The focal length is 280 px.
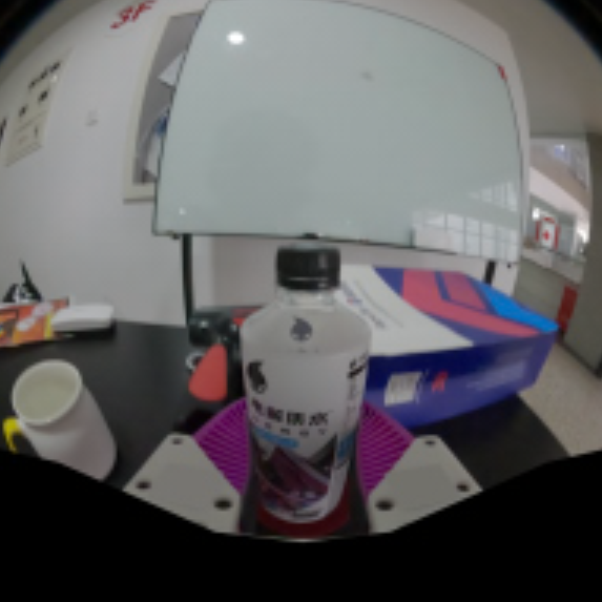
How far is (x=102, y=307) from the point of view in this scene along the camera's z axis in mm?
391

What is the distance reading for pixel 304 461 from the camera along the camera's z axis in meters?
0.113

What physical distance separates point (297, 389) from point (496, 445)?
11.44 inches

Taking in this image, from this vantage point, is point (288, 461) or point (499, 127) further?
point (499, 127)

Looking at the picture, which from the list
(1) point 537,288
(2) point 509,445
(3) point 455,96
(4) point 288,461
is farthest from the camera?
(1) point 537,288

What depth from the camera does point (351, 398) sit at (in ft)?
0.356

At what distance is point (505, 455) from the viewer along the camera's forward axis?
0.203 m

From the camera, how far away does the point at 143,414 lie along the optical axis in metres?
0.242

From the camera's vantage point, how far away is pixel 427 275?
494 millimetres

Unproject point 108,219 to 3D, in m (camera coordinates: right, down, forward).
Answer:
(-0.889, -0.369, 0.998)

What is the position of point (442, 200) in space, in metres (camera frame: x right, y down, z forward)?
(0.418, -0.294, 0.695)

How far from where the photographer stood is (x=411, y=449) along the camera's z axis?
0.095 metres

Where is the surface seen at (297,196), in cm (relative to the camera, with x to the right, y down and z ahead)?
(-0.8, -26.0, 65.8)

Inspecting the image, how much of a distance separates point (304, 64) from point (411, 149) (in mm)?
393

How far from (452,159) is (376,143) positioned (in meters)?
0.259

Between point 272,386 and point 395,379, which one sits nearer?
point 272,386

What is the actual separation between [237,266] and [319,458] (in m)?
1.072

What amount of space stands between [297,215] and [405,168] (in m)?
0.332

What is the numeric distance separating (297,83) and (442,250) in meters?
0.625

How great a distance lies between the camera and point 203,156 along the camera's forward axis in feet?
1.969

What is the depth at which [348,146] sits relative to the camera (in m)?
0.632

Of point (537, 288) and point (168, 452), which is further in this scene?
point (537, 288)

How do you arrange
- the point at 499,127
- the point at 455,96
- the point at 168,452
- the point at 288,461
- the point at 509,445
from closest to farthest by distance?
the point at 168,452 < the point at 288,461 < the point at 509,445 < the point at 455,96 < the point at 499,127
